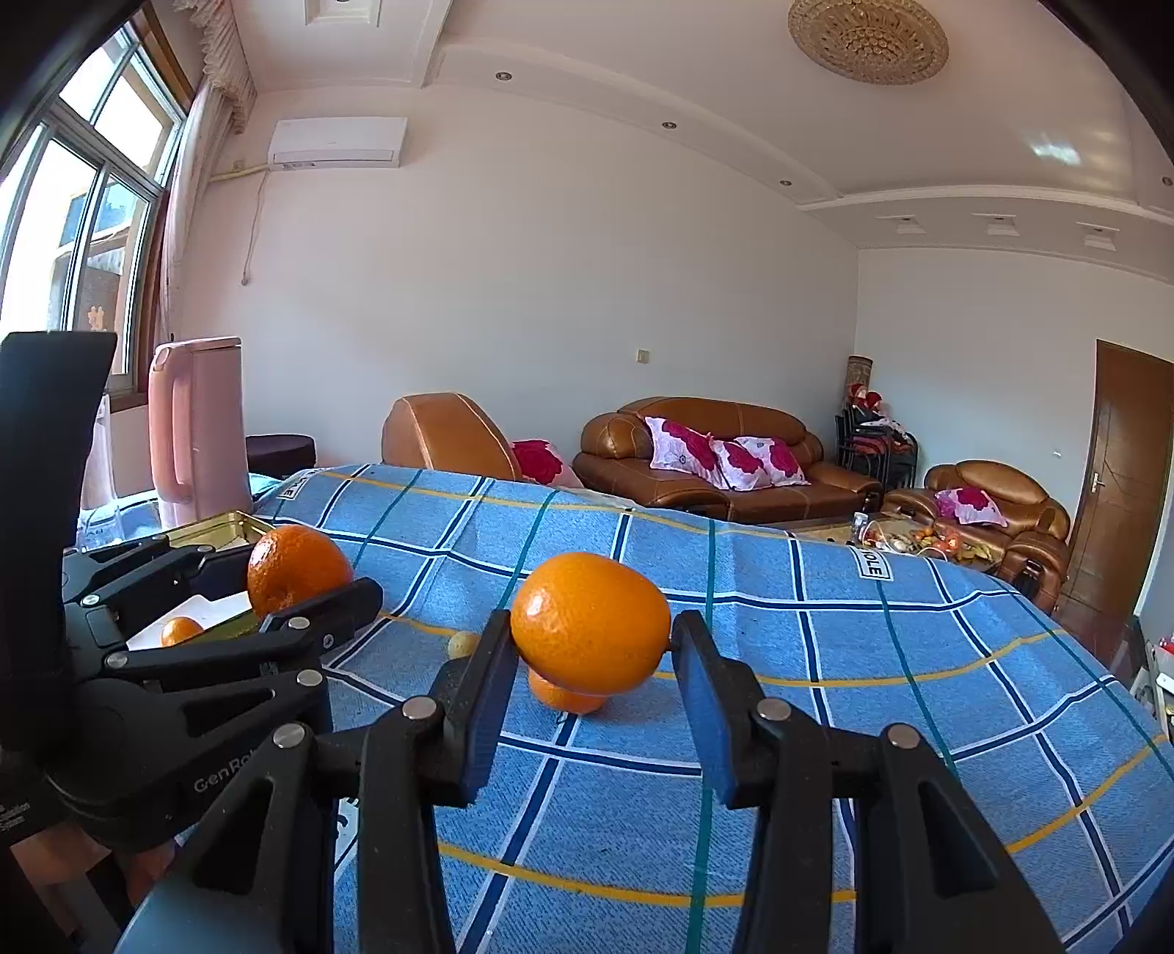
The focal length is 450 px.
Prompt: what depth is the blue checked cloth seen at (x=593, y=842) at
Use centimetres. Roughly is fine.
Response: Roughly 15 centimetres from the viewpoint.

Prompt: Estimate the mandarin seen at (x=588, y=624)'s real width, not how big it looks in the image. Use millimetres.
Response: roughly 38 millimetres

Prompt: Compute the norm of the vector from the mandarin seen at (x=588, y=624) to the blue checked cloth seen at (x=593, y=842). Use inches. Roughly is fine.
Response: Estimated: 5 inches.

